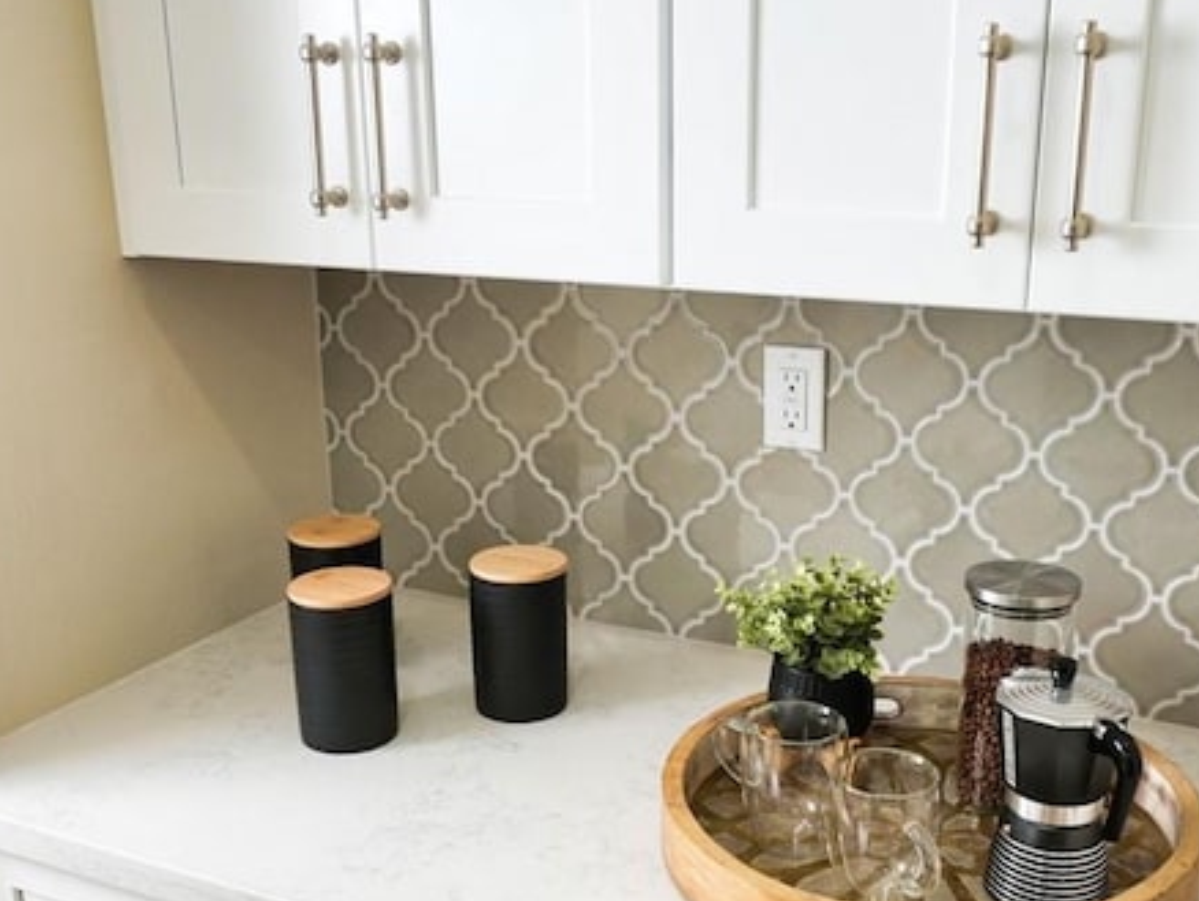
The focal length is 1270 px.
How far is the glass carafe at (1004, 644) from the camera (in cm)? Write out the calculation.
Edge pixels: (1004, 557), (991, 815)
Real size ≈ 26.2 cm
Size in pixels = sqrt((1004 - 991)^2 + (815 - 557)^2) = 258 px
Distance = focal length * real size / size in pixels = 1270 * 26.2 / 258 = 129.0 cm
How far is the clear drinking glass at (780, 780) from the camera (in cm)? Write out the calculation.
Edge pixels: (788, 699), (788, 861)
Real size ≈ 15.7 cm
Size in pixels = 861 - 699 = 162 px
Distance = focal length * real size / size in pixels = 1270 * 15.7 / 162 = 123.1 cm
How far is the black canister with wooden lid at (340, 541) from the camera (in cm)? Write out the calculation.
Edge pixels: (286, 547), (382, 538)
Real size ≈ 12.2 cm
Size in pixels = sqrt((382 - 286)^2 + (547 - 538)^2) = 96 px
Distance = focal length * real size / size in pixels = 1270 * 12.2 / 96 = 161.4 cm
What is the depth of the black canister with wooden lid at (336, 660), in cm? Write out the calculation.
Edge pixels: (338, 566), (349, 753)
Real size ≈ 20.6 cm
Size in pixels = sqrt((349 - 338)^2 + (753 - 566)^2) = 187 px
Distance = focal length * real size / size in pixels = 1270 * 20.6 / 187 = 139.9 cm
